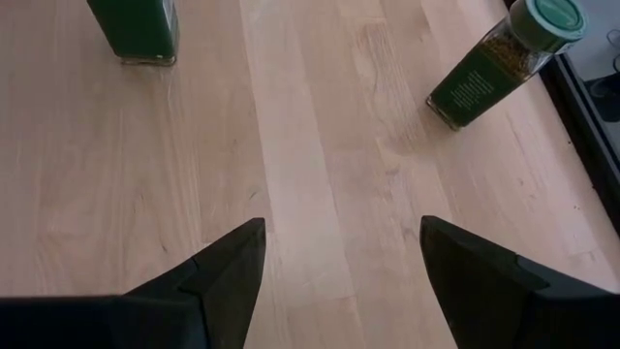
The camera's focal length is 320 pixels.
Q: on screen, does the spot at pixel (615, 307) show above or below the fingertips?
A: Below.
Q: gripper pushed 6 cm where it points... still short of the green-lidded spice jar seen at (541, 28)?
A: Yep.
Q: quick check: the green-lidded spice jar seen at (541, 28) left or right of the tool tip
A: right
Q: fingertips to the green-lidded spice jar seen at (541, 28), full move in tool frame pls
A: 12.4 cm to the right; 7.3 cm up; 10.6 cm forward.
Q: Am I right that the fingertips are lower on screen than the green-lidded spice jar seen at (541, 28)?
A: Yep.
